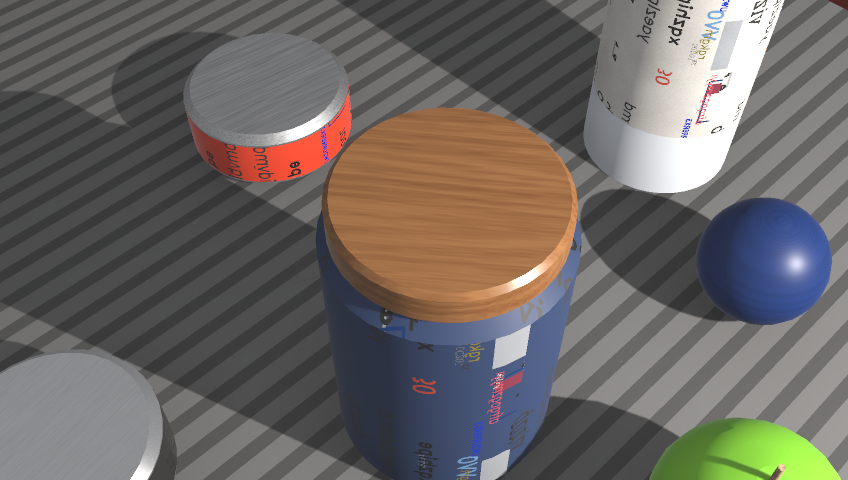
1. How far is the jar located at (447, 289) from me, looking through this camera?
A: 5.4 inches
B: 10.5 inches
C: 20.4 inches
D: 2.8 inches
B: 10.5 inches
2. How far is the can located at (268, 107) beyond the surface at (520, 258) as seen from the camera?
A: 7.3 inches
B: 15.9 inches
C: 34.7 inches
A: 7.3 inches
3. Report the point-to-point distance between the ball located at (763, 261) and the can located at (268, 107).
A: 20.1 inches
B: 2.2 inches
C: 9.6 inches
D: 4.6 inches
C: 9.6 inches
